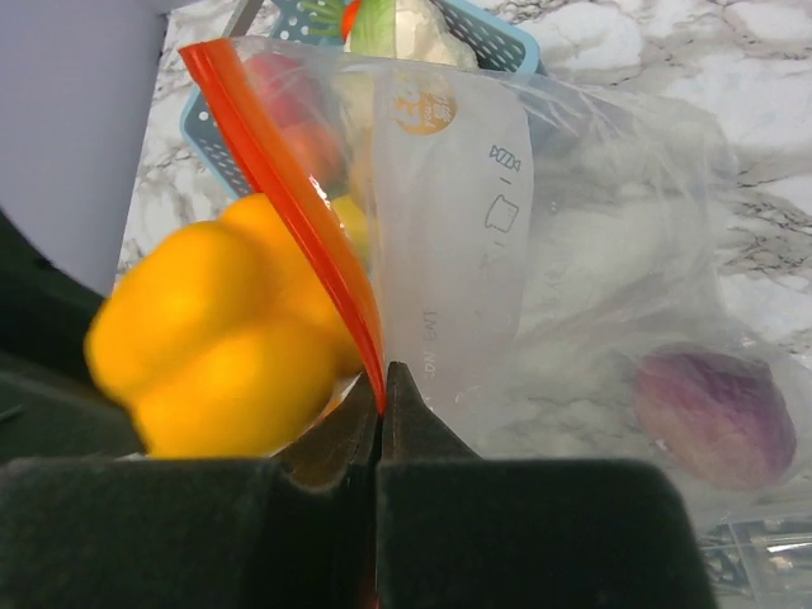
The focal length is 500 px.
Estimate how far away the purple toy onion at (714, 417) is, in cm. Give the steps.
True size ≈ 7.3 cm
Edges: (701, 478), (729, 356)
Size in the image = sqrt((729 - 701)^2 + (478 - 356)^2) = 125 px
Depth = focal length * true size / size in the image = 500 * 7.3 / 125 = 29.2 cm
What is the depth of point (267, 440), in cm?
13.5
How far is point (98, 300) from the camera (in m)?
0.186
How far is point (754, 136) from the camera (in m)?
0.287
